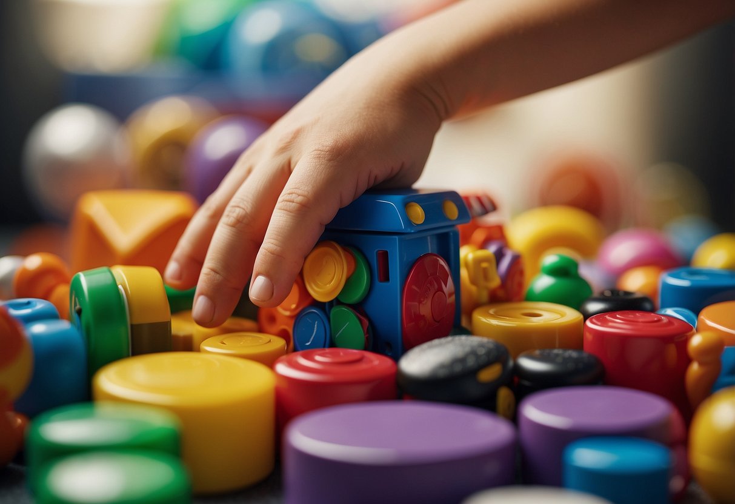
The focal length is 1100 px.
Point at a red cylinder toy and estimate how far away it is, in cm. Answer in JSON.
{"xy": [331, 379], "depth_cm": 33.1}
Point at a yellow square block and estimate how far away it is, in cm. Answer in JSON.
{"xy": [128, 228], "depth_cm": 50.6}
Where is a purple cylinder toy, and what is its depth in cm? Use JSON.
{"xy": [593, 420], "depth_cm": 30.0}
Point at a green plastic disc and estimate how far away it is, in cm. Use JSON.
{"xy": [99, 432], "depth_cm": 29.6}
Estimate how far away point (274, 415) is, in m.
0.336
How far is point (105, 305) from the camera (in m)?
0.364
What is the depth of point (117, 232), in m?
0.502
